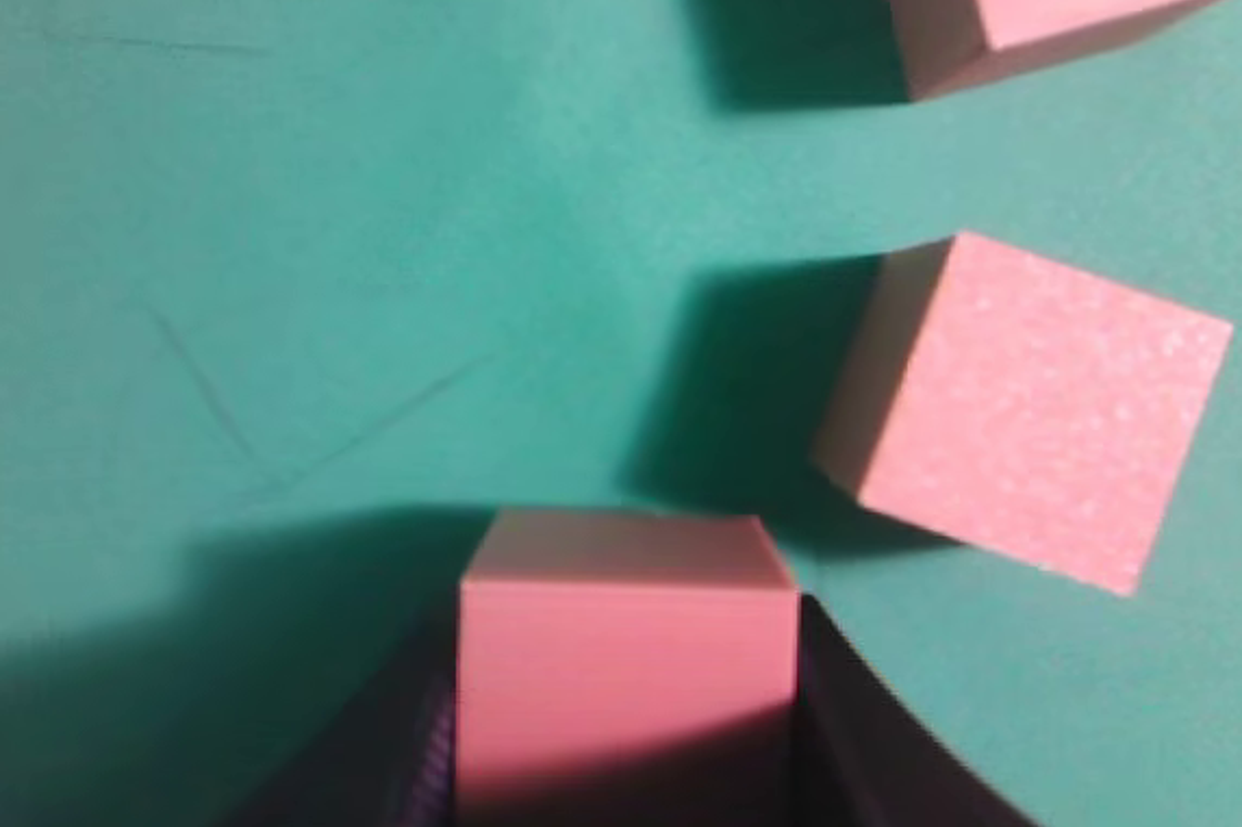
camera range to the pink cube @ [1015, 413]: 10.9 cm
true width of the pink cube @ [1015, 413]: 3.9 cm
